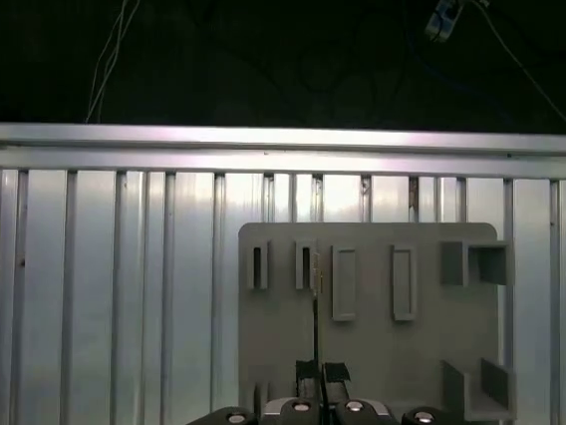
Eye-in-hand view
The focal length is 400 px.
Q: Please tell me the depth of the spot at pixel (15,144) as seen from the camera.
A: That's 32.6cm.
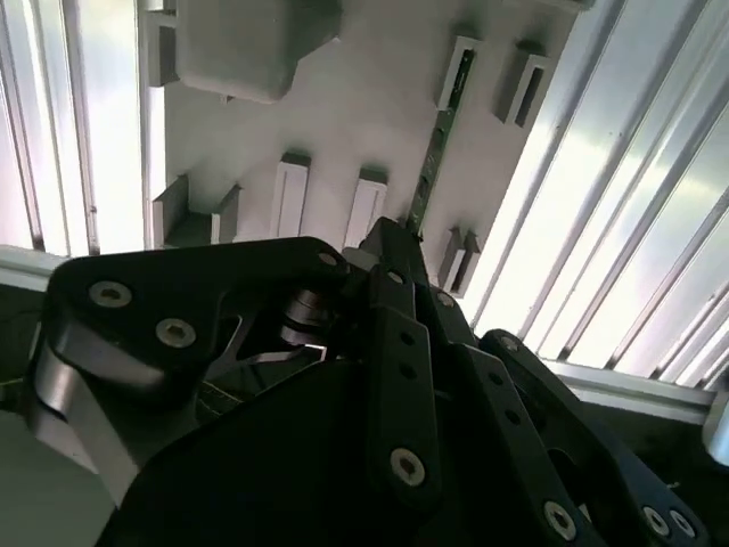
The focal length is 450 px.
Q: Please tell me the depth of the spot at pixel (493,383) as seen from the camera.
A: That's 9.4cm.
